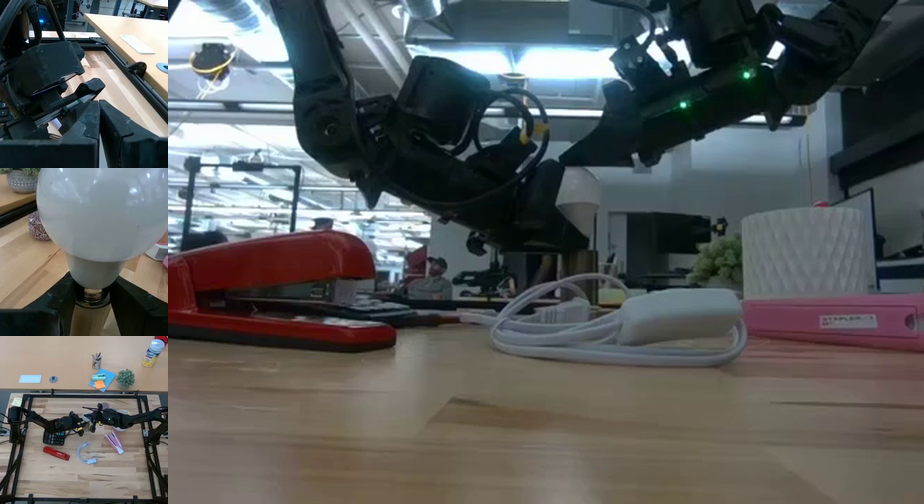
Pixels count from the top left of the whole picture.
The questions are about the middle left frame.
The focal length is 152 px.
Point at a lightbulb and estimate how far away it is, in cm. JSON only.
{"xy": [107, 219], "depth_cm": 5.3}
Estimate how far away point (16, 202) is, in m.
0.421
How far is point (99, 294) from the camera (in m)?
0.095
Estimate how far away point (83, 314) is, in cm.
10.3
